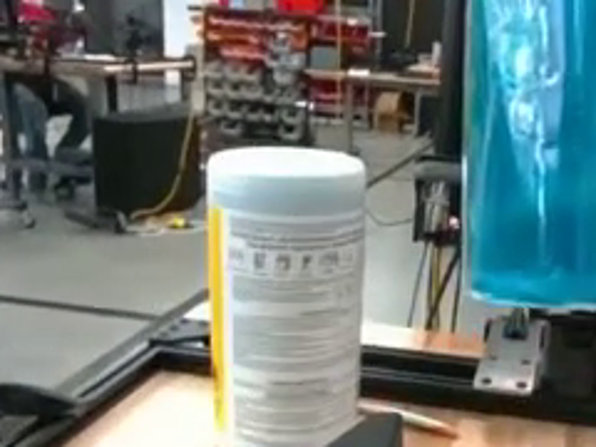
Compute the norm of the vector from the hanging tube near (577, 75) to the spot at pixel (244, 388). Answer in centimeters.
49.6 centimeters.
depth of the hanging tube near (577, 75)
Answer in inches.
2.6 inches.
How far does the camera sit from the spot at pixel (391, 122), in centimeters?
485.8 centimeters.
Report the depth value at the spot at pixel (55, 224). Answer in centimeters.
423.5 centimeters.
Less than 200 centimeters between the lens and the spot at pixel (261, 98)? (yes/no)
No.
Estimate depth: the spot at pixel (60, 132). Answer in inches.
168.8 inches.
